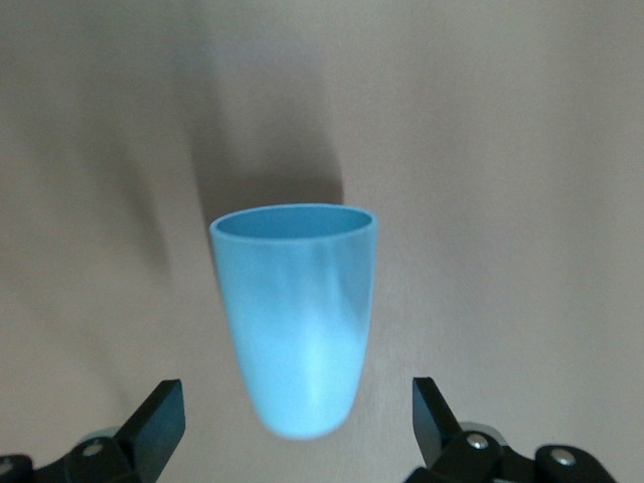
Query: Find the depth of the spot at column 429, row 356.
Result: around 248 mm
Query: Which one is more in the foreground, the spot at column 326, row 425 or the spot at column 497, row 18?
Result: the spot at column 326, row 425
Query: the depth at the spot at column 593, row 173?
Result: around 238 mm
